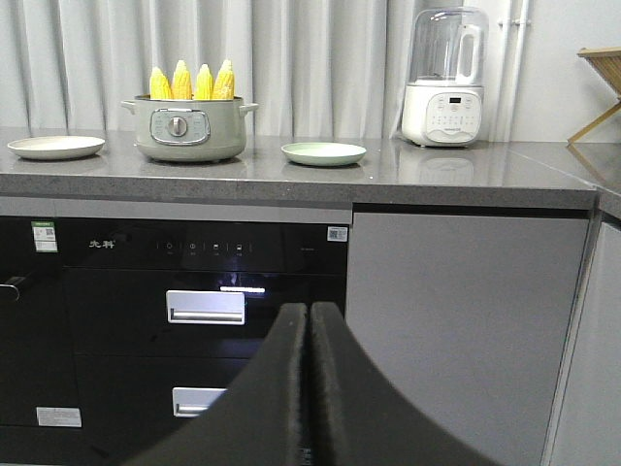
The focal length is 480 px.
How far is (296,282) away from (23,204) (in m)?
0.555

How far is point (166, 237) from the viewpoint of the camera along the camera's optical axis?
0.963 metres

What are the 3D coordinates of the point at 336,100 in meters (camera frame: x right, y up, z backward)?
(0.076, 0.367, -1.490)

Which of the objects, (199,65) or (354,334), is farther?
(199,65)

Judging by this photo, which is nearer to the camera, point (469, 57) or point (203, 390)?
point (203, 390)

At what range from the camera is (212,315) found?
101.6cm

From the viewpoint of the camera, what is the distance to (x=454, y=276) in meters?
0.972

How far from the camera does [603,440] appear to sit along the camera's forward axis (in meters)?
0.879

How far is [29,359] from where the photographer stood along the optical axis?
104.8cm

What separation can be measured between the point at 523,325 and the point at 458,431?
293 mm

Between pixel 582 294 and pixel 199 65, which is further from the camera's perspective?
pixel 199 65

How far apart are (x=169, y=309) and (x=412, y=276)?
50.9 cm

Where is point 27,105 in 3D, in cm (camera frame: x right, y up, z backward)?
(-89.7, 36.1, -153.1)

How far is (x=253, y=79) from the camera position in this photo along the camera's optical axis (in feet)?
4.811

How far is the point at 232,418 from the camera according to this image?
6.9cm

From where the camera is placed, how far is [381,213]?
3.065ft

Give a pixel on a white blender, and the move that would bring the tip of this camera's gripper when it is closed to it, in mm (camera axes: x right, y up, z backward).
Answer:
(445, 79), offset (366, 412, -1198)

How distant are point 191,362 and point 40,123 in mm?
976
